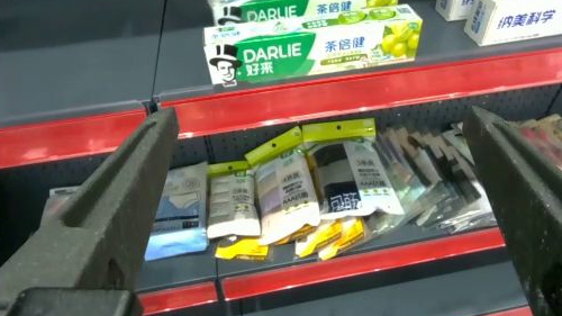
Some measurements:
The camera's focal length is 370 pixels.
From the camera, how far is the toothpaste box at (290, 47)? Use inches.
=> The camera is 14.9 inches from the toothpaste box at (290, 47).
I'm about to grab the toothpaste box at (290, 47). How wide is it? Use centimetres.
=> Maybe 5.9 centimetres.
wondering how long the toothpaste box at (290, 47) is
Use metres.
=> 0.227 metres, roughly.
